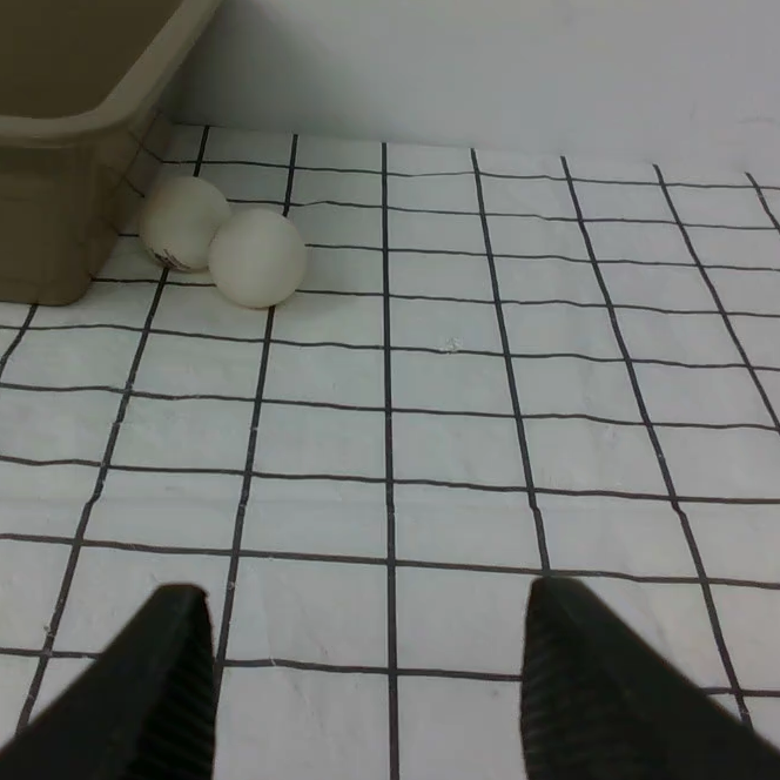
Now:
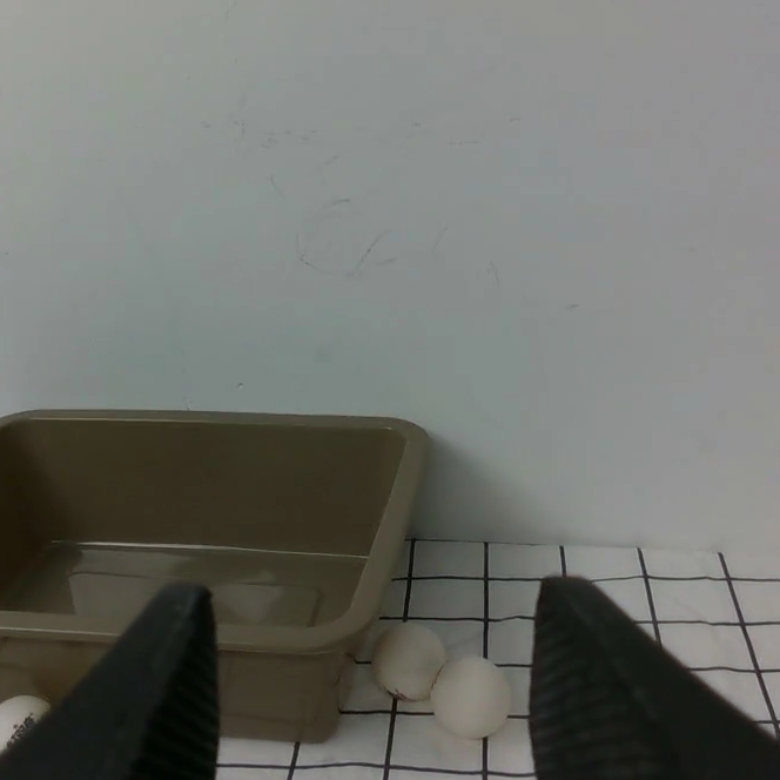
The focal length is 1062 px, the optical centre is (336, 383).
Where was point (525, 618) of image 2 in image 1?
[333, 204]
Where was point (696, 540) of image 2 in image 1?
[535, 146]
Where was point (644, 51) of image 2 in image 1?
out of view
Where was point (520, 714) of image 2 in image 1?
[317, 291]
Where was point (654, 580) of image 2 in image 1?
[487, 177]
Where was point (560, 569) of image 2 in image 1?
[380, 162]
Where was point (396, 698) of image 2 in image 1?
[167, 265]
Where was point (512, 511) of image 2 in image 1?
[329, 94]
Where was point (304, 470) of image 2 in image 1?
[70, 9]
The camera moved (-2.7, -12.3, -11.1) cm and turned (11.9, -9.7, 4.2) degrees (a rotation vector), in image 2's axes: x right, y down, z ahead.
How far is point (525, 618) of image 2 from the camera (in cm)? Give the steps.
In image 1: (333, 204)
Lens distortion: small
Without the rotation = (333, 204) rotated by (-11.9, 9.7, -4.2) degrees = (509, 420)
Disparity in y = 420 - 618 = -198 px
Pixels from centre = 420 - 383 = 37 px
Depth = (focal length × move down - pixels from centre × move ahead) / disparity = (1062 × (-12.3) - 37 × (-11.1)) / (-198) = (-13062.6 - (-410.7)) / (-198) = -12651.9 / (-198) = 63.9 cm
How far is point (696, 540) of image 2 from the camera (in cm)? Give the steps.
In image 1: (535, 146)
Lens distortion: small
Without the rotation = (535, 146) rotated by (-11.9, 9.7, -4.2) degrees = (711, 344)
Disparity in y = 344 - 540 = -196 px
Pixels from centre = 344 - 383 = -39 px
Depth = (focal length × move down - pixels from centre × move ahead) / disparity = (1062 × (-12.3) - (-39) × (-11.1)) / (-196) = (-13062.6 - 432.9) / (-196) = -13495.5 / (-196) = 68.9 cm
